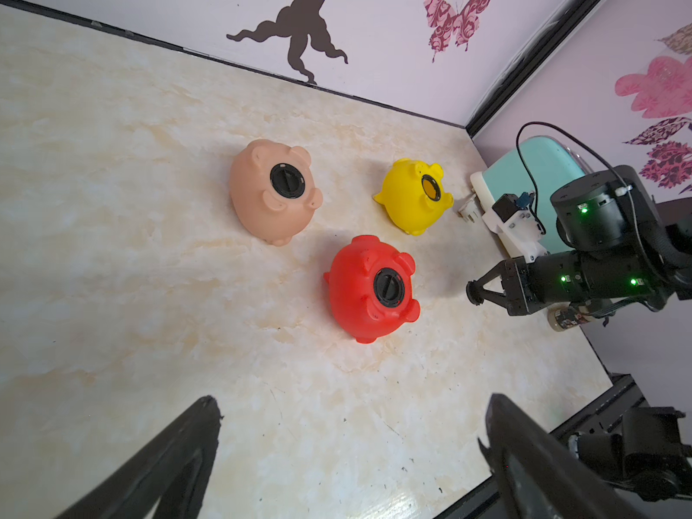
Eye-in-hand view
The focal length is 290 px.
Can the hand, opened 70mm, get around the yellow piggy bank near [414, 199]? no
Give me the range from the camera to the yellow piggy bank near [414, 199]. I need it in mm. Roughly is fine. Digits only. 457
